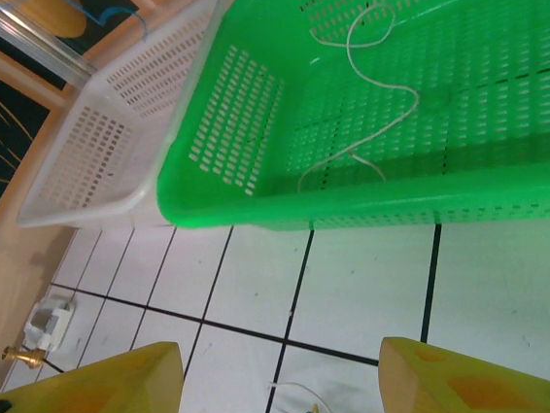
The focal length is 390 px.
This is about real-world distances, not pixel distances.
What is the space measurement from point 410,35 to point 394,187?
0.229 metres

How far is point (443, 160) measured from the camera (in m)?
0.260

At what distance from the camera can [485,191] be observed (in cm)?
13.7

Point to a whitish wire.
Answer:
[381, 84]

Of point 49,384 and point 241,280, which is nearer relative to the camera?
point 49,384

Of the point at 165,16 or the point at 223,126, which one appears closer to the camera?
the point at 223,126

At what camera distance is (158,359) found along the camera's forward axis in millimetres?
78

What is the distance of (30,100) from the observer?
679 mm

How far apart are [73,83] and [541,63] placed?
749mm

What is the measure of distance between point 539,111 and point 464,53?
0.081 m

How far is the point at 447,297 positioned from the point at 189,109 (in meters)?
0.243

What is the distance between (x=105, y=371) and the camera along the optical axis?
7.3cm

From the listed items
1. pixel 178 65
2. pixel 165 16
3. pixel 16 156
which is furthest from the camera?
pixel 16 156

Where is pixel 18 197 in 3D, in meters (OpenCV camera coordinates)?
(-0.446, -0.015, 0.657)

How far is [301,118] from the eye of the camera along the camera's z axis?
0.379 meters

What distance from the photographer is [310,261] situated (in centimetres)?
29.8

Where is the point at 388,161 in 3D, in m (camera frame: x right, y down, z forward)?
(0.085, -0.033, 0.289)

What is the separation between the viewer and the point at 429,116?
0.284 m

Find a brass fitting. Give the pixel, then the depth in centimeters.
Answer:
[19,353], 49.9 centimeters
